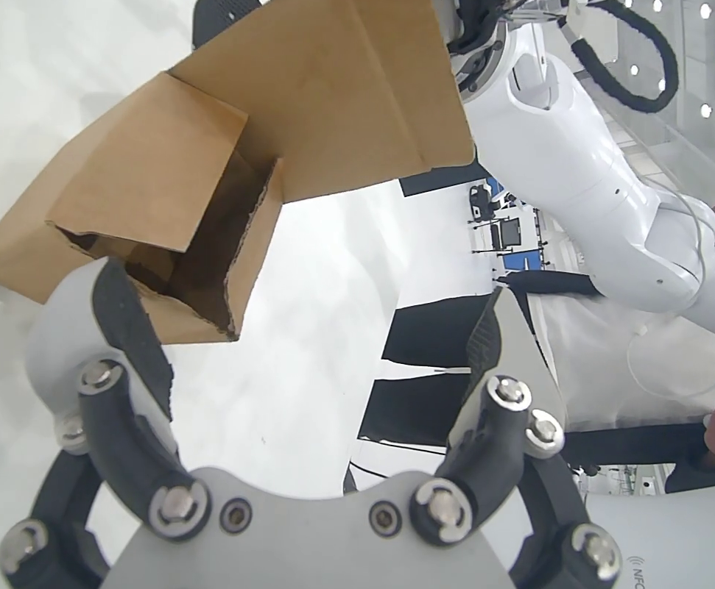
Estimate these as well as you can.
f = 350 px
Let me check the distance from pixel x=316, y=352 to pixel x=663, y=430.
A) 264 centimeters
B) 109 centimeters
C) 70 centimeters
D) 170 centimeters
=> C)
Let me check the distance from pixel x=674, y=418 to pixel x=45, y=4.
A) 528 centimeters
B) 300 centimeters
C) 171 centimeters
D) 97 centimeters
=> D)
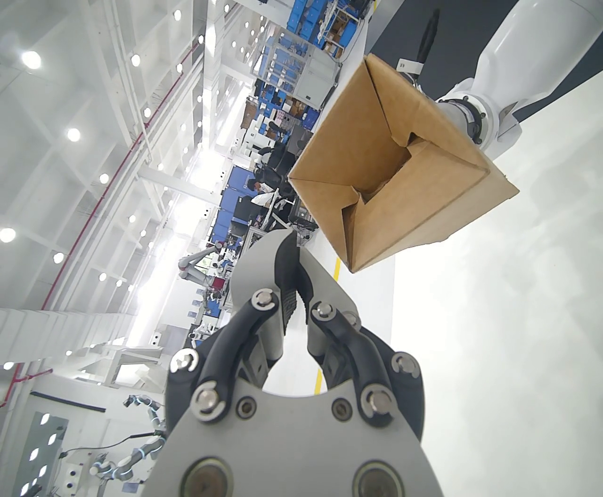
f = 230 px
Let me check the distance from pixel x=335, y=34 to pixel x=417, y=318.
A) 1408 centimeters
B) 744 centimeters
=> B)
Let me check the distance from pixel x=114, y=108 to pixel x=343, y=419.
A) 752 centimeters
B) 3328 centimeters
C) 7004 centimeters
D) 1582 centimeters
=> A)
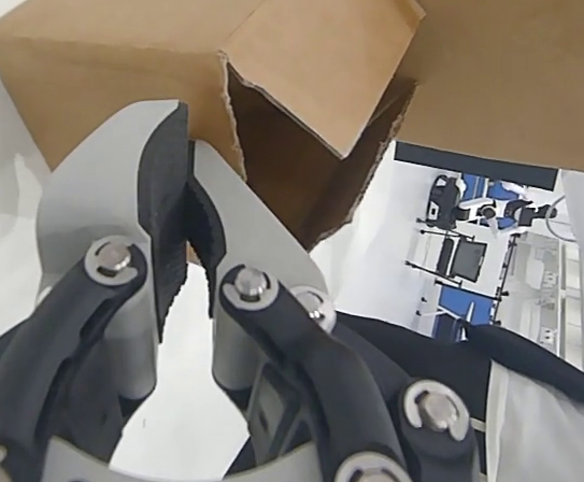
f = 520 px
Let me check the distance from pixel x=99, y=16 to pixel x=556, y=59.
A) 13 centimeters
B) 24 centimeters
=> A)
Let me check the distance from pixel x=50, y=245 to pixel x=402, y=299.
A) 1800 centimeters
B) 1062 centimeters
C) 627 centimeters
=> C)
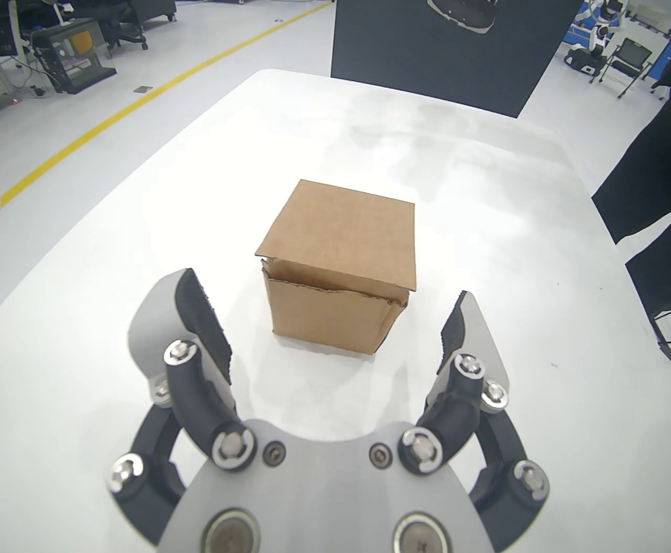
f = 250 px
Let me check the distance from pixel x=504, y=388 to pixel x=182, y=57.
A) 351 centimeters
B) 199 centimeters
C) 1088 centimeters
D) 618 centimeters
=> A)
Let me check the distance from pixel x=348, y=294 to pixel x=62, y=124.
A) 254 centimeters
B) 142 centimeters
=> A)
